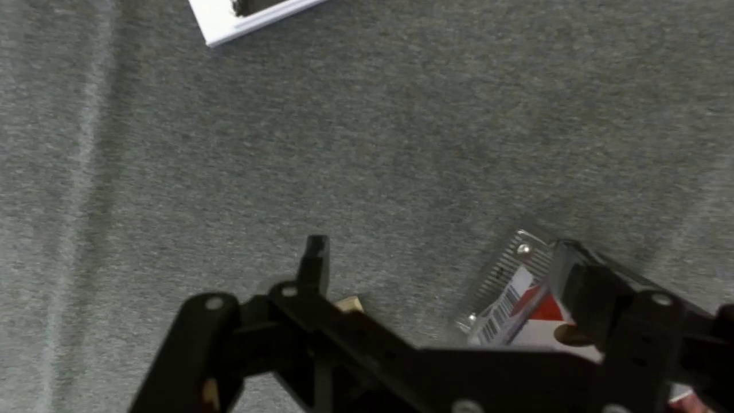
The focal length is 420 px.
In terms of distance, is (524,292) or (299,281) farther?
(524,292)

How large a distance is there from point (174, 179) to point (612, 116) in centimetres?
23.9

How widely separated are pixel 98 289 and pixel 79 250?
0.03 metres

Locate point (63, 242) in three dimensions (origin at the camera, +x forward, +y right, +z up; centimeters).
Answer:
(25.0, -18.0, -2.0)

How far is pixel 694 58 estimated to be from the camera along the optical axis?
0.688 feet

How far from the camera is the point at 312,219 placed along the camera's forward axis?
0.791ft

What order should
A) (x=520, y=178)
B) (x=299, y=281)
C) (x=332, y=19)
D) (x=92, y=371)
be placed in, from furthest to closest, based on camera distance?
(x=92, y=371), (x=520, y=178), (x=332, y=19), (x=299, y=281)

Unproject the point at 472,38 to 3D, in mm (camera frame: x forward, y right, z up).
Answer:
(210, 53, 85)

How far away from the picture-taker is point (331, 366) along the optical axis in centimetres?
9.2

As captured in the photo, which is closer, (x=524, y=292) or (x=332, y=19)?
(x=332, y=19)

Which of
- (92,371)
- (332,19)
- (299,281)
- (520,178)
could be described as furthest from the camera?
(92,371)

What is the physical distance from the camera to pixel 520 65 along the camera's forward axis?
213 mm

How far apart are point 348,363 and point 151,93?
19.8 cm

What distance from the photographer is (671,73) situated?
212mm

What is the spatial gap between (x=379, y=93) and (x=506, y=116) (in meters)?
0.07

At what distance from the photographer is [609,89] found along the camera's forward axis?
0.707 feet

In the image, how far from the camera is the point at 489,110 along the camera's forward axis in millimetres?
220

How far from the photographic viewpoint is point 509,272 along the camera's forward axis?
0.810 ft

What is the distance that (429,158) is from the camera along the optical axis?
22.8 cm

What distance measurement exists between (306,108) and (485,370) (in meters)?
0.17

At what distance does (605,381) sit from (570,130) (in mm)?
175

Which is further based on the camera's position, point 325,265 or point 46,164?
point 46,164

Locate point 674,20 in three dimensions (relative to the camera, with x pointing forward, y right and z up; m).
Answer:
(0.205, 0.150, 0.092)
